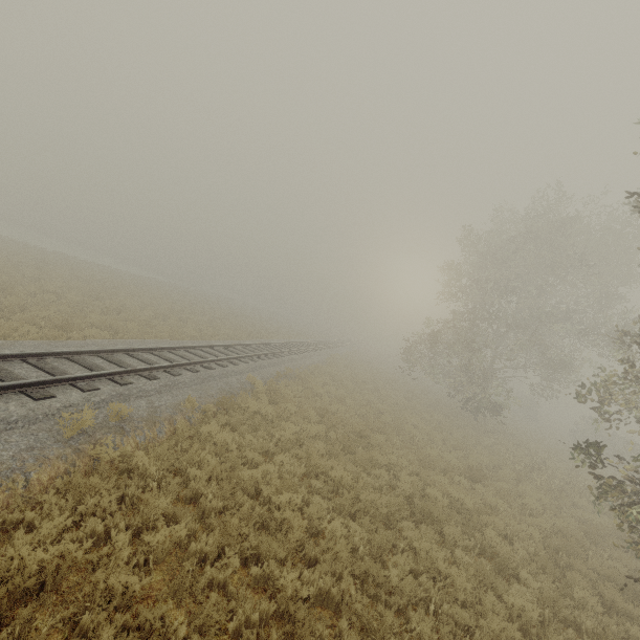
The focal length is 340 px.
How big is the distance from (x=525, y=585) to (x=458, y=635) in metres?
3.47

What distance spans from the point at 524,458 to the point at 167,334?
20486 mm

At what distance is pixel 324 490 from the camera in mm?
8286

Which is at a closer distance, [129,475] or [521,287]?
[129,475]

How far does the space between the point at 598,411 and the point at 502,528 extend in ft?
15.3

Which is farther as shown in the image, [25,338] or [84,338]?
[84,338]

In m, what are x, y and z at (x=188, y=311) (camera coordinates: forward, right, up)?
(27.62, -10.85, 0.63)

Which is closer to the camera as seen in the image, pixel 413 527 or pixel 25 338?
pixel 413 527

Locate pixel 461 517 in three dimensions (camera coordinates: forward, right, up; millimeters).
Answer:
(9147, 3889, -5464)

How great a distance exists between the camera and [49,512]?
4.82 m

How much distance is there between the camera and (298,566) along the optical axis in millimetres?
5501

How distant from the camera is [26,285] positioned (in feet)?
58.5

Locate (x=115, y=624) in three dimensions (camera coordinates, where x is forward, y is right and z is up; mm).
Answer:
(3875, -2376, -3553)

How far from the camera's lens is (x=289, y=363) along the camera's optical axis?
20982 millimetres

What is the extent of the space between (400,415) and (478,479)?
635 cm

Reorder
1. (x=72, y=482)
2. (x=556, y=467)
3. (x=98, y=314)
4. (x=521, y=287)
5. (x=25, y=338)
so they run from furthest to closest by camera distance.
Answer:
(x=521, y=287) > (x=556, y=467) > (x=98, y=314) > (x=25, y=338) > (x=72, y=482)

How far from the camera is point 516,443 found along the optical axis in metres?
20.6

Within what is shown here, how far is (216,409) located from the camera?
10605 millimetres

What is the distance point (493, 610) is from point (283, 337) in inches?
1172

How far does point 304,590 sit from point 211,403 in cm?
658

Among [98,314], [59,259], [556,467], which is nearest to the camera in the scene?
[98,314]

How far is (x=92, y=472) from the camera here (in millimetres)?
5840
